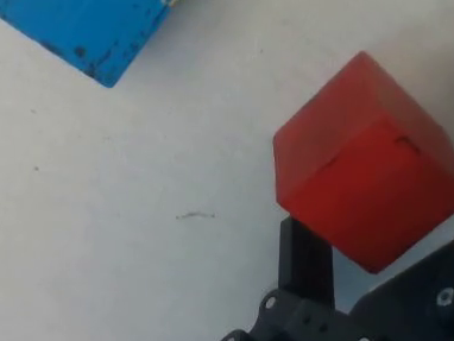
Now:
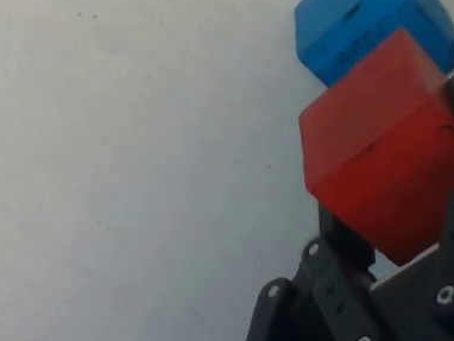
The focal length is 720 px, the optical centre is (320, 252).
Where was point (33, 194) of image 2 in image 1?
out of view
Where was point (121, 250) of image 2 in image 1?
out of view
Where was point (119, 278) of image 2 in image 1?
out of view
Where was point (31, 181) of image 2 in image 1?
out of view
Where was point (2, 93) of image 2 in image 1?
out of view
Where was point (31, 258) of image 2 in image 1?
out of view
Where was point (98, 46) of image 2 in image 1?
out of view
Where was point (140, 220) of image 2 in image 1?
out of view
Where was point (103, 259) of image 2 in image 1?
out of view
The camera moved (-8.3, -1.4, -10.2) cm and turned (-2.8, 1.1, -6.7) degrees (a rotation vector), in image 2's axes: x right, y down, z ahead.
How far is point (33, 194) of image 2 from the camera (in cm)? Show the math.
Same point in image 1: out of view, so can't triangulate
Estimated depth: about 38.7 cm
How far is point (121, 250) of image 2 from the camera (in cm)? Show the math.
Same point in image 1: out of view, so can't triangulate
Estimated depth: about 41.4 cm
